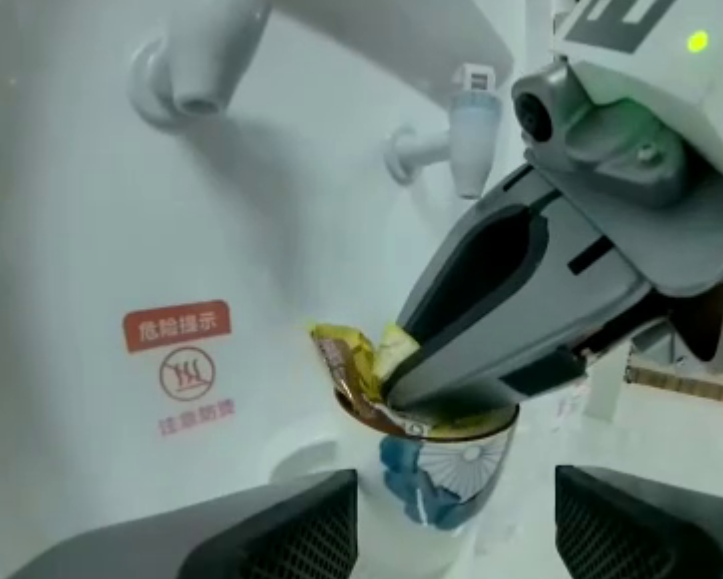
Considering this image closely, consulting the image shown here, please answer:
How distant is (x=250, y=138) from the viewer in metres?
0.116

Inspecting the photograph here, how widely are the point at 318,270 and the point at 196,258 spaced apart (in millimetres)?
51

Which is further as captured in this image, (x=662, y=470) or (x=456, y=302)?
(x=662, y=470)

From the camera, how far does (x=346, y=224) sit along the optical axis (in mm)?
150

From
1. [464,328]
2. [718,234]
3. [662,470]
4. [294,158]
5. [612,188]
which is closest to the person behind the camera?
[718,234]

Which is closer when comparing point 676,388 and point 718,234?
point 718,234

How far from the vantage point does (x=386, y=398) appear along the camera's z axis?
13.0 centimetres

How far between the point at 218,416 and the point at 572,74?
0.599 feet

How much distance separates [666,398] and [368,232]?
75.75 inches

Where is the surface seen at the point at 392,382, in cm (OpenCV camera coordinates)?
(1.2, 4.1, 12.9)

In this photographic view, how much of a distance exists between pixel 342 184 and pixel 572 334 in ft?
0.391

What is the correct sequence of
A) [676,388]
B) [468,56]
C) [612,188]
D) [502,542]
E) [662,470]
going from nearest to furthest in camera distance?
[612,188], [468,56], [502,542], [662,470], [676,388]

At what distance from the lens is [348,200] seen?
0.149 metres

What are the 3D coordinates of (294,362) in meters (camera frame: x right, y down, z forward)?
(-0.031, 0.032, 0.137)

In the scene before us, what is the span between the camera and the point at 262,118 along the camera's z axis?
0.384ft

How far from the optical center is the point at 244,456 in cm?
12.2

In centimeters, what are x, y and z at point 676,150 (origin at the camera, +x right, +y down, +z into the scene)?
(8.4, -4.5, 5.2)

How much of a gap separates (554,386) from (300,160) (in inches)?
5.42

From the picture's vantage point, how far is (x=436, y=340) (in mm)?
118

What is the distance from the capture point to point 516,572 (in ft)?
1.325

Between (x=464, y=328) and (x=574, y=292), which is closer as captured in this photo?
(x=574, y=292)

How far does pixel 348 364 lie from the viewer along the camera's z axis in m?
0.126

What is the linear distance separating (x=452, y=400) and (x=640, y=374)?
1.990 meters
